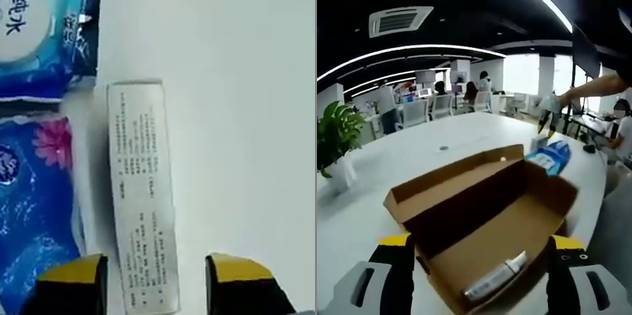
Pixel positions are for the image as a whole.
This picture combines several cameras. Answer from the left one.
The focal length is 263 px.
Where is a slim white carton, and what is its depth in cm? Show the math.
Location: (138, 216)
Opposite edges: (113, 202), (171, 197)
Apparent size = √((171 − 113)² + (202 − 197)²) = 58 px
Physical size ≈ 2.7 cm
Distance from the camera = focal length × physical size / apparent size = 263 × 2.7 / 58 = 12.2 cm
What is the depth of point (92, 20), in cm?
18.9
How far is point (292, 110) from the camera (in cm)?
20.4
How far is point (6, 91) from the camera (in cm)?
13.8
